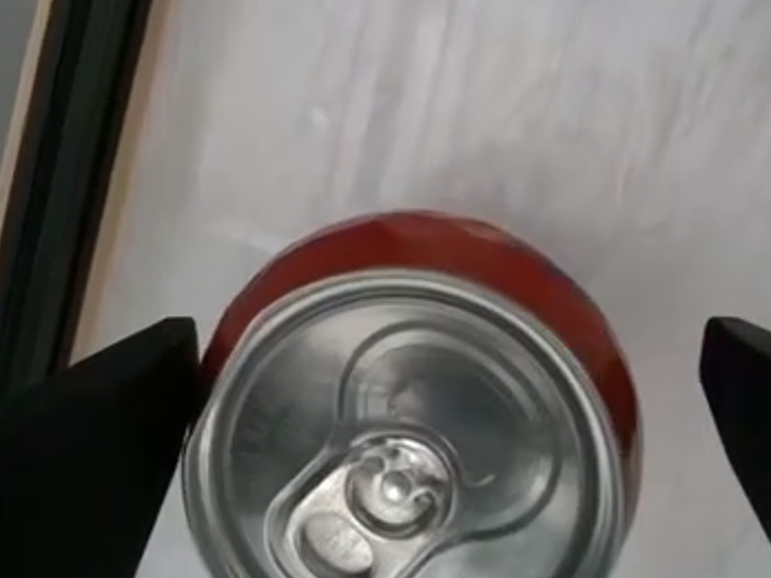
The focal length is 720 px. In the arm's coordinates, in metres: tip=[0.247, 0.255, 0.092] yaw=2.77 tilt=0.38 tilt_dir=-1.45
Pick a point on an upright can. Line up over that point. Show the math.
Upright can: at (413, 437)
Spot straight below the gripper: (442, 346)
Error right in the image ≈ -0.002 m
Error up in the image ≈ -0.011 m
Image right, in the arm's axes = (cos(yaw), sin(yaw)) = (cos(2.77), sin(2.77)) = (-0.932, 0.363)
Image up, in the arm's axes = (-sin(yaw), cos(yaw)) = (-0.363, -0.932)
Move = error right · image right + error up · image up = -0.002 · (-0.932, 0.363) + (-0.011) · (-0.363, -0.932) = (0.006, 0.010) m
New position = tip + move = (0.247, 0.255) + (0.006, 0.010) = (0.253, 0.265) m
Length of the move = √(0.006² + 0.010²) = 0.012 m
Lined up already (within 0.02 m)? 0.012 < 0.02, so yes
